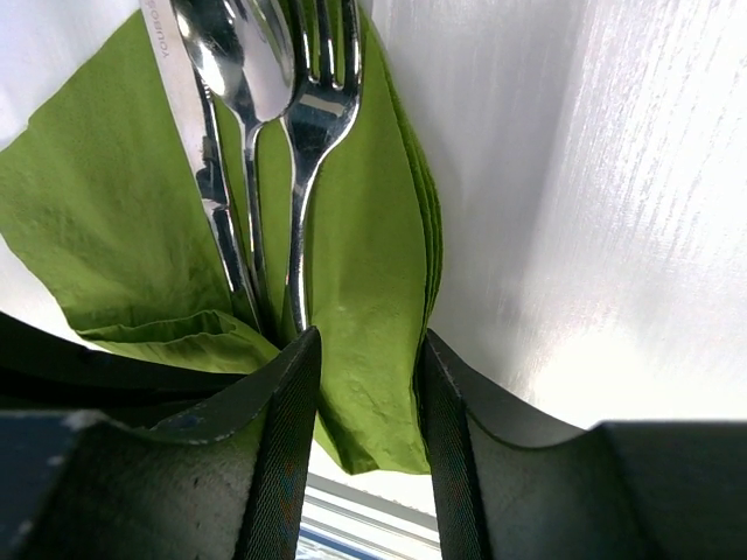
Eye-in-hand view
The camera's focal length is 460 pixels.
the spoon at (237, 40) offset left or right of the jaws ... left 32 mm
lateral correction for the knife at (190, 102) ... left
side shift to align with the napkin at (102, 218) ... left 109 mm
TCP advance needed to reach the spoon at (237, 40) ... 38 mm
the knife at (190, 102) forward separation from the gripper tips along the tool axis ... 48 mm
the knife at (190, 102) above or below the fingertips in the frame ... above
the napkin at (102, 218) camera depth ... 185 mm
